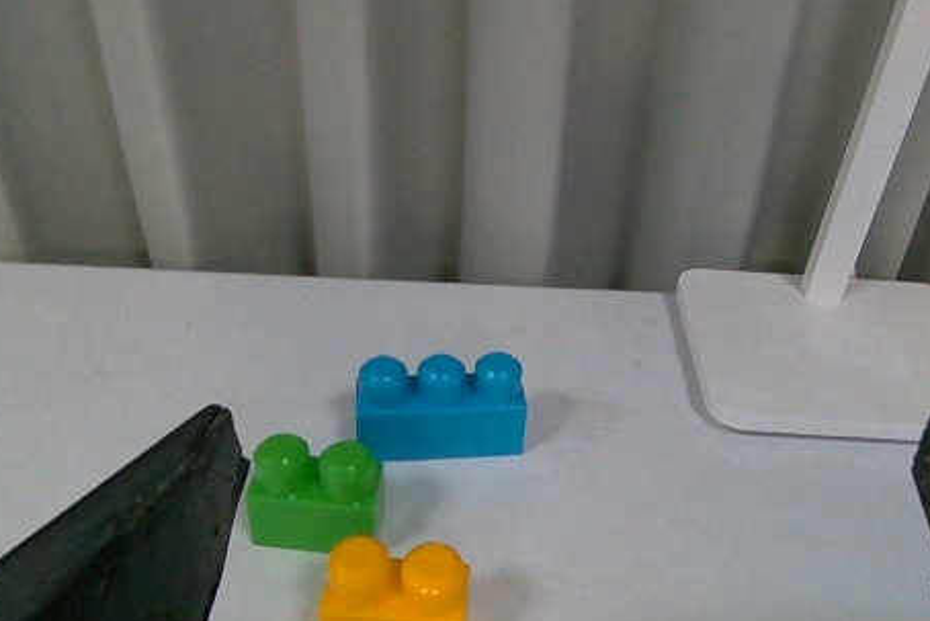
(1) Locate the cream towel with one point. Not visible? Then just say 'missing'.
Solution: missing
